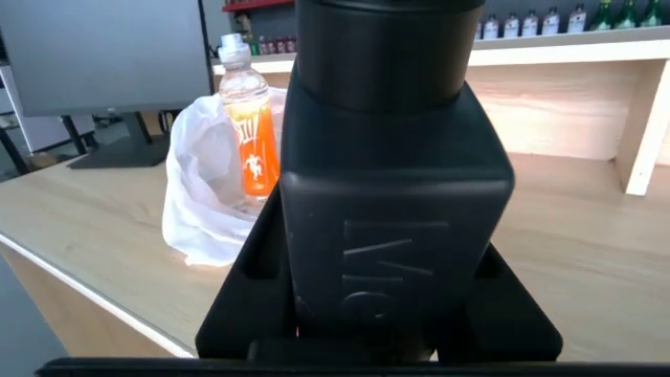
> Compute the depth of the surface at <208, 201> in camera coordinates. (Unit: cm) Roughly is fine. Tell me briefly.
I'd estimate 47 centimetres.
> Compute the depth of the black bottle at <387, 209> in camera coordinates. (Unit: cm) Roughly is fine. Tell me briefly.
I'd estimate 6 centimetres.
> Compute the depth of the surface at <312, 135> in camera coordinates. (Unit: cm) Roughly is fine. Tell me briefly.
I'd estimate 6 centimetres.
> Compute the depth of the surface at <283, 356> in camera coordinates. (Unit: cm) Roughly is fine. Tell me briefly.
I'd estimate 6 centimetres.
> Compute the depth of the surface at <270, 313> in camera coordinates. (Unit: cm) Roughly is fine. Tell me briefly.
I'd estimate 7 centimetres.
